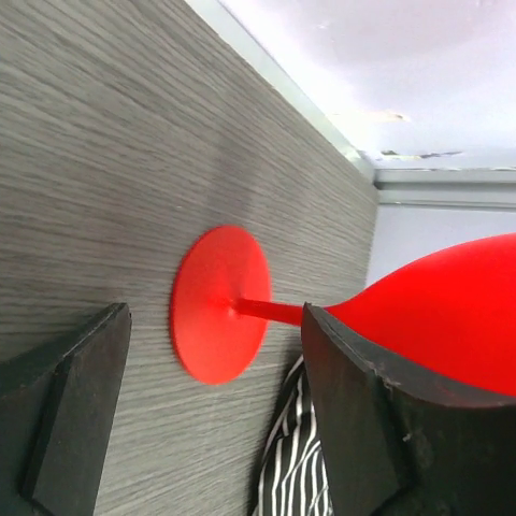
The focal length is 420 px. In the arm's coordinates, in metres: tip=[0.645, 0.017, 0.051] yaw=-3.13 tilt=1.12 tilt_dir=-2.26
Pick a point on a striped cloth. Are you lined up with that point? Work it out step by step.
Striped cloth: at (292, 483)
Going straight down, the gripper lands at: (158, 303)
Offset right in the image ≈ 0.098 m
Offset up in the image ≈ -0.124 m
Image right, in the arm's axes = (cos(yaw), sin(yaw)) = (cos(-3.13), sin(-3.13)) = (-1.000, -0.012)
Image up, in the arm's axes = (-sin(yaw), cos(yaw)) = (0.012, -1.000)
Move = offset right × image right + offset up × image up = 0.098 × (-1.000, -0.012) + (-0.124) × (0.012, -1.000) = (-0.099, 0.123) m
Target = tip + move = (0.645, 0.017) + (-0.099, 0.123) = (0.546, 0.140) m
Distance to move = √((-0.099)² + 0.123²) = 0.158 m
Lined up (within 0.02 m)? 0.158 ≥ 0.02, so no
